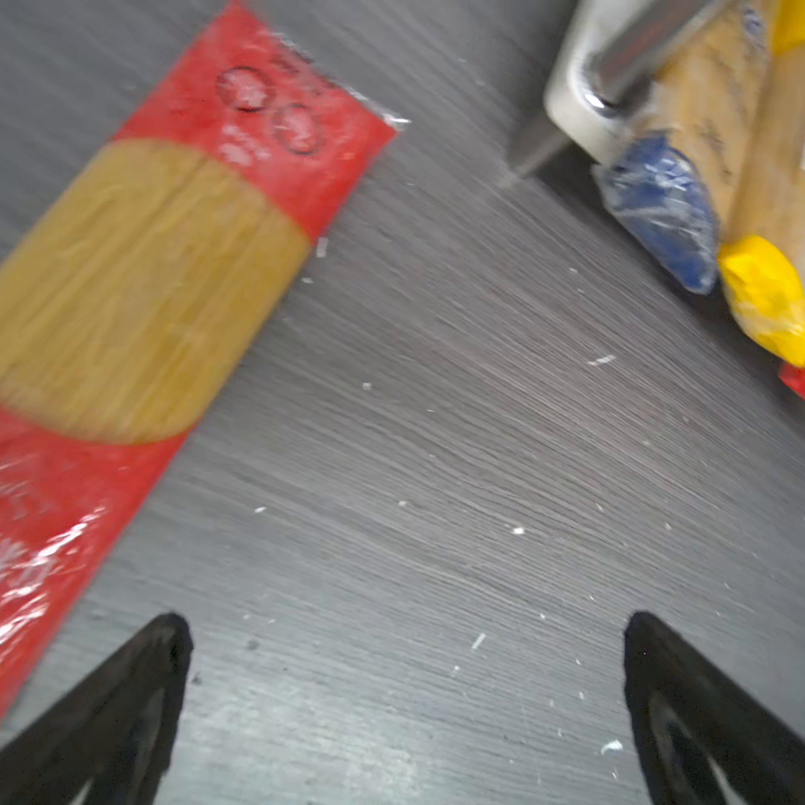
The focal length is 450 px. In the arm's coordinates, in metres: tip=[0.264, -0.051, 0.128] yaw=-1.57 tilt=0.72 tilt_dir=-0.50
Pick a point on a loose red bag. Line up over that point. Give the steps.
Loose red bag: pixel (74, 390)
Going straight down, the gripper lands at: (289, 546)
Error right in the image ≈ -0.079 m
Error up in the image ≈ 0.058 m
Image right, in the arm's axes = (cos(yaw), sin(yaw)) = (cos(-1.57), sin(-1.57)) = (0.001, -1.000)
Image up, in the arm's axes = (-sin(yaw), cos(yaw)) = (1.000, 0.001)
Move = error right × image right + error up × image up = -0.079 × (0.001, -1.000) + 0.058 × (1.000, 0.001) = (0.058, 0.079) m
New position = tip + move = (0.264, -0.051) + (0.058, 0.079) = (0.322, 0.028) m
Length of the move = √(0.058² + 0.079²) = 0.098 m
Lined up before moving (within 0.02 m)? 0.098 ≥ 0.02, so no
